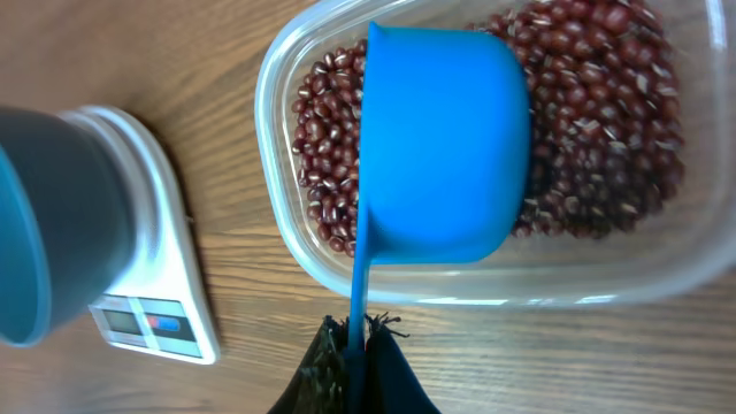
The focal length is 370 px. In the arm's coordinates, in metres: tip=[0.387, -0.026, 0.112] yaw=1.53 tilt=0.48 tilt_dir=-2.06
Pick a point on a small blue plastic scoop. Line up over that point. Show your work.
Small blue plastic scoop: pixel (445, 138)
Spot straight below the gripper: (431, 262)
Error right in the image ≈ 0.013 m
Error up in the image ≈ 0.051 m
Image right, in the arm's axes = (cos(yaw), sin(yaw)) = (cos(1.53), sin(1.53)) = (0.041, 0.999)
Image up, in the arm's axes = (-sin(yaw), cos(yaw)) = (-0.999, 0.041)
Move = error right × image right + error up × image up = 0.013 × (0.041, 0.999) + 0.051 × (-0.999, 0.041) = (-0.050, 0.015) m
New position = tip + move = (0.387, -0.026) + (-0.050, 0.015) = (0.337, -0.011) m
Distance to move = √((-0.050)² + 0.015²) = 0.052 m
Lined up already (within 0.02 m)? 0.052 ≥ 0.02, so no
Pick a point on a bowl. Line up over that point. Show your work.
Bowl: pixel (639, 266)
Spot straight below the gripper: (431, 262)
Error right in the image ≈ 0.066 m
Error up in the image ≈ 0.014 m
Image right, in the arm's axes = (cos(yaw), sin(yaw)) = (cos(1.53), sin(1.53)) = (0.041, 0.999)
Image up, in the arm's axes = (-sin(yaw), cos(yaw)) = (-0.999, 0.041)
Move = error right × image right + error up × image up = 0.066 × (0.041, 0.999) + 0.014 × (-0.999, 0.041) = (-0.011, 0.067) m
New position = tip + move = (0.387, -0.026) + (-0.011, 0.067) = (0.376, 0.041) m
Distance to move = √((-0.011)² + 0.067²) = 0.068 m
Lined up already (within 0.02 m)? 0.068 ≥ 0.02, so no
